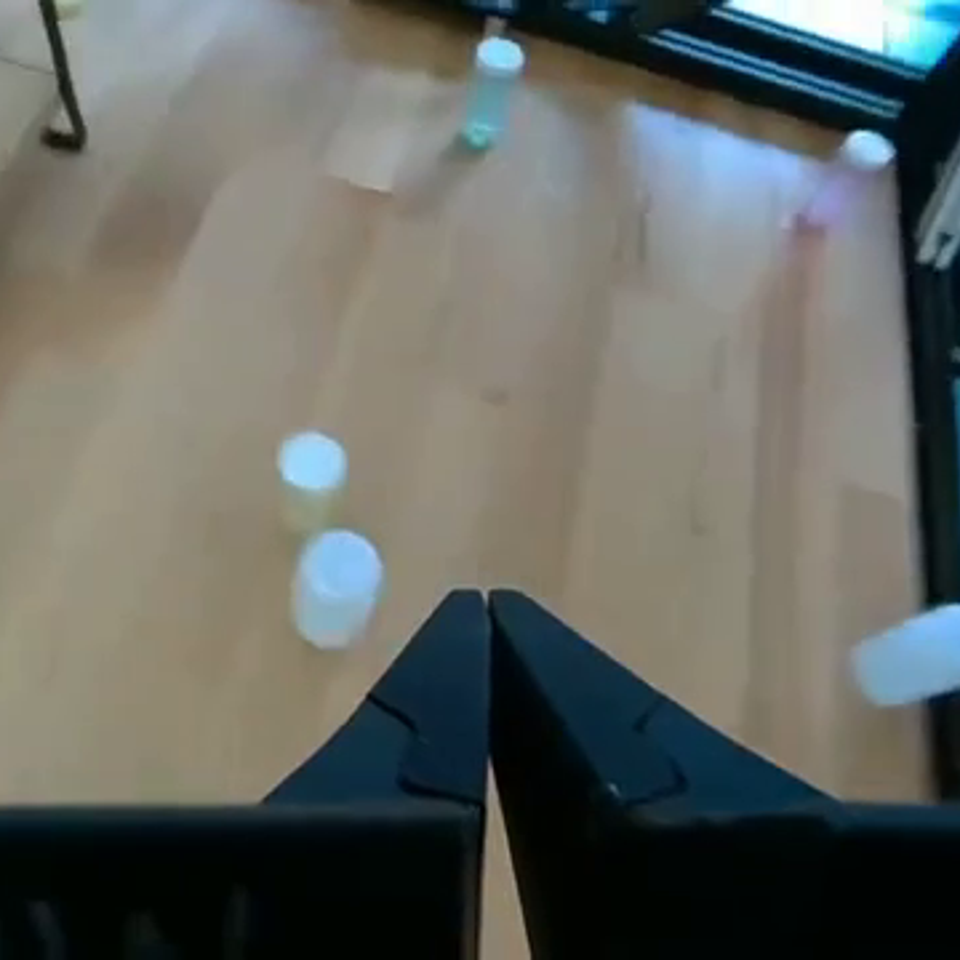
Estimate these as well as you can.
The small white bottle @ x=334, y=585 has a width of 1.3 inches.
